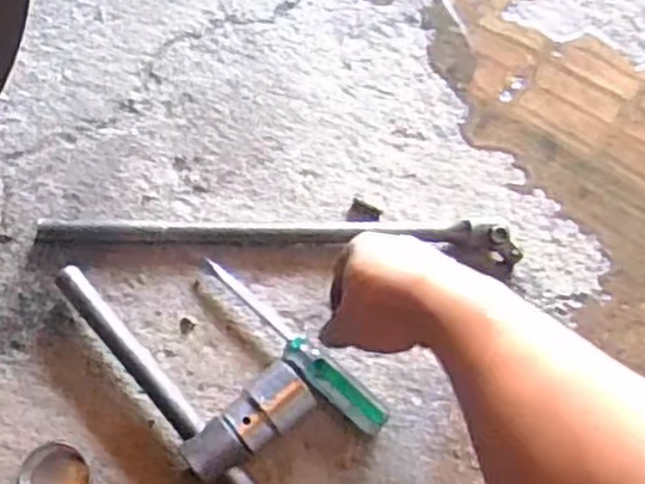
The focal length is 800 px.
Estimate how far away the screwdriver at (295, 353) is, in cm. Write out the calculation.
Edges: (206, 268), (383, 426)
Real span across the line of sight ≈ 17.6 cm
Apparent span = √((383 - 206)² + (426 - 268)²) = 237 px
Depth = focal length × real span / apparent span = 800 × 17.6 / 237 = 59.4 cm
